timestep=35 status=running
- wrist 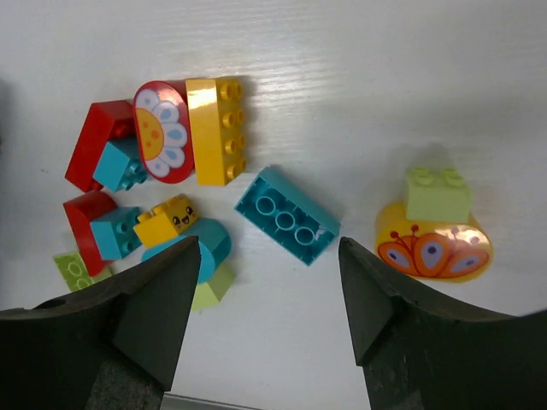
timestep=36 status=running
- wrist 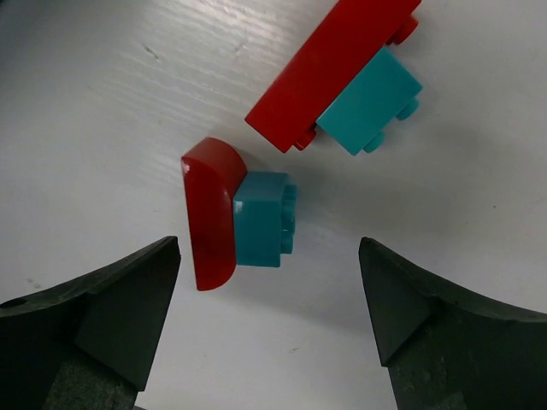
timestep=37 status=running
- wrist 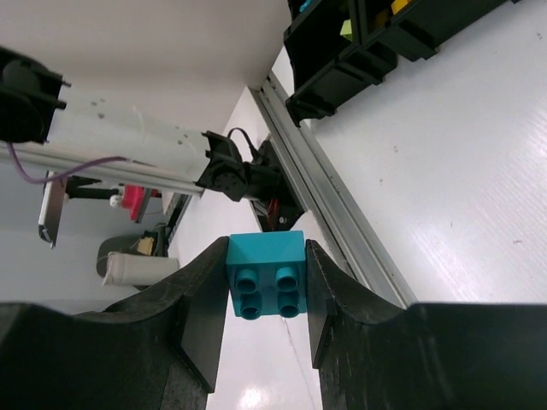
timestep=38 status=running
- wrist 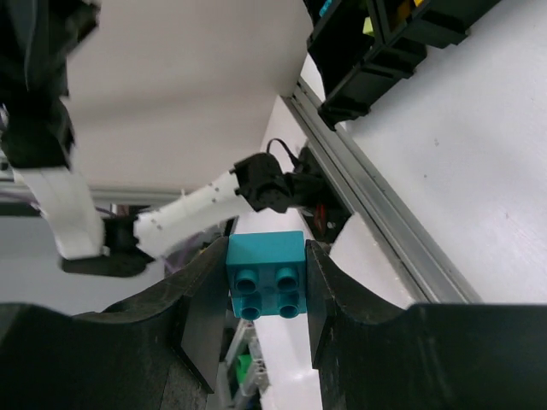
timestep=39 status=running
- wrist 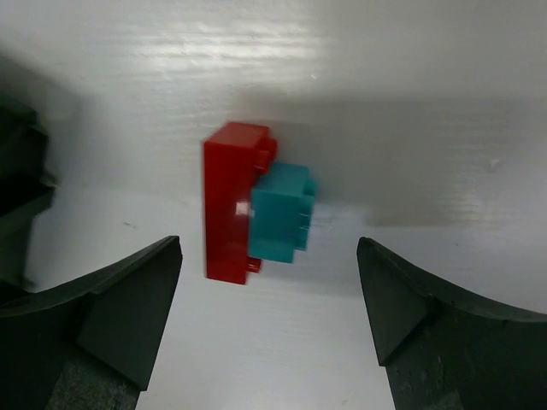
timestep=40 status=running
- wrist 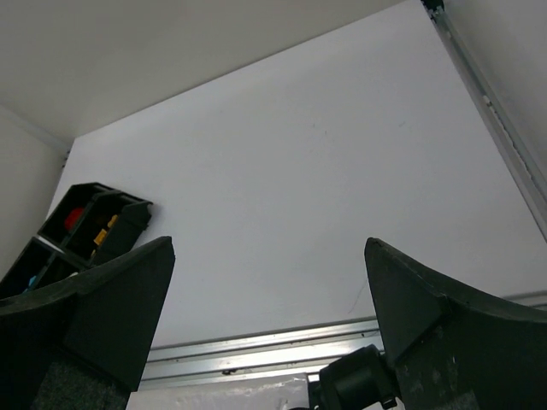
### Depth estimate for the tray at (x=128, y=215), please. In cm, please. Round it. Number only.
71

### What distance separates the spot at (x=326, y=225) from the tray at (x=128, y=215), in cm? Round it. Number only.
42

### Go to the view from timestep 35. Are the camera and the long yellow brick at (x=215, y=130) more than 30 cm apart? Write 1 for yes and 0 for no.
0

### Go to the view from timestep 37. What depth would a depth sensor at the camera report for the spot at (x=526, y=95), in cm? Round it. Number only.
29

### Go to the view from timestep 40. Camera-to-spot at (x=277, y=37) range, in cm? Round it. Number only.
85

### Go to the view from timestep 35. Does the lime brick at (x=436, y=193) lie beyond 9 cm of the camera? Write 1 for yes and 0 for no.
1

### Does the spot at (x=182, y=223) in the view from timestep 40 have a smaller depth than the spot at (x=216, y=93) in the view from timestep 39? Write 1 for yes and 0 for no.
0

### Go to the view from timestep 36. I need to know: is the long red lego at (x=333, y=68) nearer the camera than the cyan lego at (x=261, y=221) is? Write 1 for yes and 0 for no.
1

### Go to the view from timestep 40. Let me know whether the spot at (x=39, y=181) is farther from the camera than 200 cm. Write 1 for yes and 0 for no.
0

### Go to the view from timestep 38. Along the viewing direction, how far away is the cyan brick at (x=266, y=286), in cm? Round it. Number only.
13

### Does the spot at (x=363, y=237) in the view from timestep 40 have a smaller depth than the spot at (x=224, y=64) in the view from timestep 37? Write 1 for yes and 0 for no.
1

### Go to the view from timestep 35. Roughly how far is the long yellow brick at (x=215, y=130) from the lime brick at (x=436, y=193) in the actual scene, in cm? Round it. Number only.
13

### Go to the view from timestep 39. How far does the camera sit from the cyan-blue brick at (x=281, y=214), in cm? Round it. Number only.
13

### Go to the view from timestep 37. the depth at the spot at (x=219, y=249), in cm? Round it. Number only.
13

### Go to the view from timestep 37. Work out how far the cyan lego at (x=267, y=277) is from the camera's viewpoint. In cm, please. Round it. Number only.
13

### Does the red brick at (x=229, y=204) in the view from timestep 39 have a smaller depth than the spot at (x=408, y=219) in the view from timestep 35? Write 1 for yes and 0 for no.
1

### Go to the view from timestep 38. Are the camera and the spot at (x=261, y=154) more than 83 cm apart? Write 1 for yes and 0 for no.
0

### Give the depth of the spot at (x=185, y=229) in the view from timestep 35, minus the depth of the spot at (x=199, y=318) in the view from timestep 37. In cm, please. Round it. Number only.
15

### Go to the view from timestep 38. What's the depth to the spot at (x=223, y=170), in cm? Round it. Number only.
88

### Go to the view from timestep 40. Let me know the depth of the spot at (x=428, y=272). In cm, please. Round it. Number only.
10

